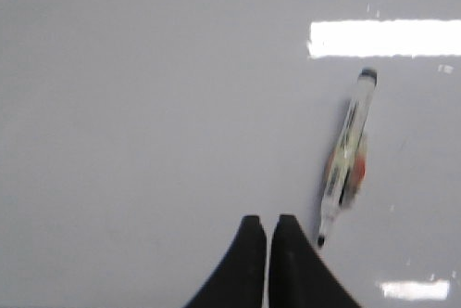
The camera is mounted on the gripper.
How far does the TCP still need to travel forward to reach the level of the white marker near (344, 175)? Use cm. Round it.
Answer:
20 centimetres from the fingertips.
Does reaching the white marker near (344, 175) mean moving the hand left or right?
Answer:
Easy: right.
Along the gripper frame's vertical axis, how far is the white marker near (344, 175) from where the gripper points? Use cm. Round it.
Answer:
Move 9 centimetres down.
